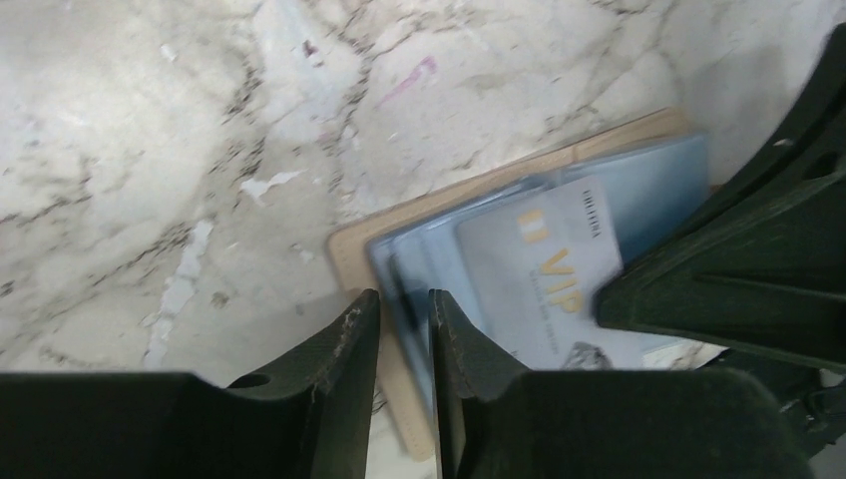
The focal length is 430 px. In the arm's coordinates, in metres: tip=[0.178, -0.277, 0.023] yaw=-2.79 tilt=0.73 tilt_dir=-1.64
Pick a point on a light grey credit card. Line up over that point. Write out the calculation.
Light grey credit card: at (539, 244)
Spot straight below the gripper: (399, 292)
Gap right in the picture ≈ 0.049 m
Gap up in the picture ≈ 0.016 m
Picture right, in the arm's axes = (cos(yaw), sin(yaw)) = (cos(-2.79), sin(-2.79)) = (-0.939, -0.344)
Picture up, in the arm's axes = (-sin(yaw), cos(yaw)) = (0.344, -0.939)
Move = gap right × picture right + gap up × picture up = 0.049 × (-0.939, -0.344) + 0.016 × (0.344, -0.939) = (-0.041, -0.032) m
Goal = tip + move = (0.178, -0.277) + (-0.041, -0.032) = (0.137, -0.309) m
Length of the move = √((-0.041)² + (-0.032)²) = 0.052 m
Already lined up (within 0.02 m)? 0.052 ≥ 0.02, so no
